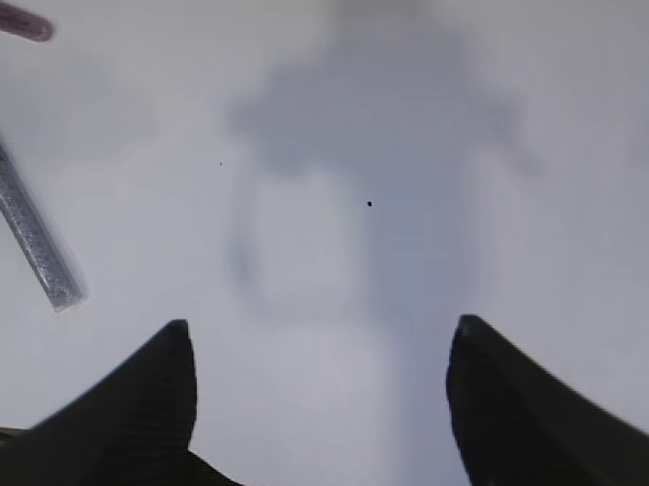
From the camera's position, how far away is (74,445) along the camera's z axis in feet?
0.239

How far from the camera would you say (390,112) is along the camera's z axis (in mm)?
312

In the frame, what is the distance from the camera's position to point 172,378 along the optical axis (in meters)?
0.103

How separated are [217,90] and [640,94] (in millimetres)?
249

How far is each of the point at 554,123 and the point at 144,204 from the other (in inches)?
9.88

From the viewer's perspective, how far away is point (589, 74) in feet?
1.002

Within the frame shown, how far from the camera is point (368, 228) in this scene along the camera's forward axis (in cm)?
31.9

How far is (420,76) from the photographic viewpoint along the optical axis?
31.0 cm

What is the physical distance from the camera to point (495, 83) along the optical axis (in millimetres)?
308

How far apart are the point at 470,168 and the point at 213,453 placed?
237 mm

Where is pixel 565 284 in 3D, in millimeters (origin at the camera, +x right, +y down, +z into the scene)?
(144, 25, 317)

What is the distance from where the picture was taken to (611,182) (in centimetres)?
31.0

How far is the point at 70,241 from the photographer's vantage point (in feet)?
1.075

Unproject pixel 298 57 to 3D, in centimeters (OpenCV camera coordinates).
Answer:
(-1.5, -11.2, 31.2)

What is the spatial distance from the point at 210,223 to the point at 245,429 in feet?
0.427

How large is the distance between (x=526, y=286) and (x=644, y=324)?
7.2 centimetres

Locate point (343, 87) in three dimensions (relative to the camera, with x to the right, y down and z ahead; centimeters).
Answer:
(1.2, -9.4, 31.2)

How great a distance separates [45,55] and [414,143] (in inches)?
9.10
